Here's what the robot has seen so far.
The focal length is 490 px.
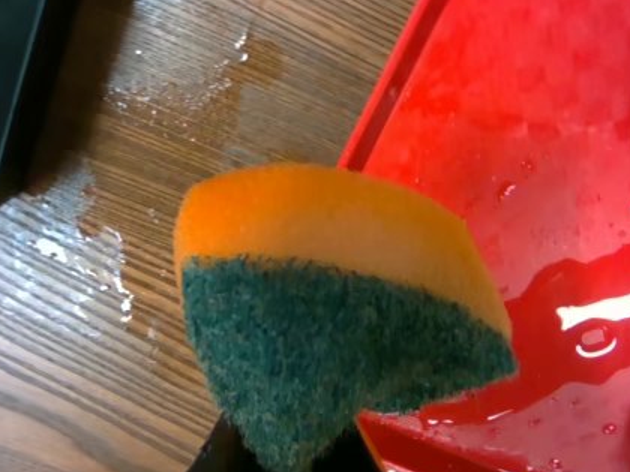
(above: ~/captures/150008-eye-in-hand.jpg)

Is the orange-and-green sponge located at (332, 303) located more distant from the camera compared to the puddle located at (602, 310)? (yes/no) No.
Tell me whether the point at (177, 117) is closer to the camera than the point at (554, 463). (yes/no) Yes.
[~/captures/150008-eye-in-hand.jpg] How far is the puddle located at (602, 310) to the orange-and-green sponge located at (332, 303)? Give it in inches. 9.4 in.
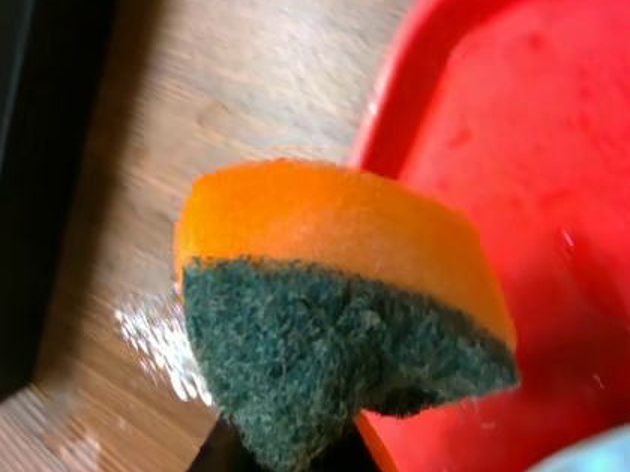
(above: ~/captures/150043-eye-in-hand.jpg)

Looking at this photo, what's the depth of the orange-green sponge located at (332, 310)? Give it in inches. 2.5 in.
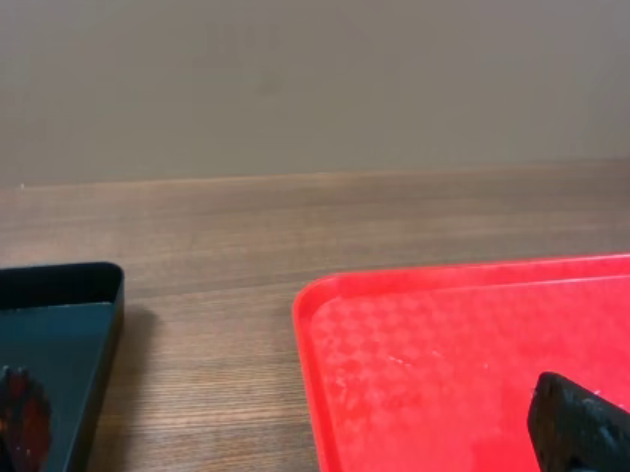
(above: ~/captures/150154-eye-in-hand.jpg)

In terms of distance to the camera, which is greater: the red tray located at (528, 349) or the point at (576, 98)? The point at (576, 98).
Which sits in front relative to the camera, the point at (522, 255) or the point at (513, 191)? The point at (522, 255).
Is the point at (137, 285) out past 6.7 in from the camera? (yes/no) Yes.
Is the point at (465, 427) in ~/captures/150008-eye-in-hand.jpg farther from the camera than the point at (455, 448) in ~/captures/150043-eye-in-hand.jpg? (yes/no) Yes.
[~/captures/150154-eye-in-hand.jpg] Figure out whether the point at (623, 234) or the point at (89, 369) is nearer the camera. The point at (89, 369).
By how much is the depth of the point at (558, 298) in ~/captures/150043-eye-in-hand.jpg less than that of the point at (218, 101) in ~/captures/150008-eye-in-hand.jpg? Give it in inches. 3.1 in.
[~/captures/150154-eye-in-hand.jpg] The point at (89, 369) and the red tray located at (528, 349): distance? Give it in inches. 11.9 in.
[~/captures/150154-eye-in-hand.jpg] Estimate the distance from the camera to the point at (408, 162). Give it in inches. 24.5 in.
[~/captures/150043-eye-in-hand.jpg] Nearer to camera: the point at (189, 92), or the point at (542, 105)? The point at (542, 105).
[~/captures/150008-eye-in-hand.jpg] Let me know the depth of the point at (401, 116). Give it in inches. 8.7 in.
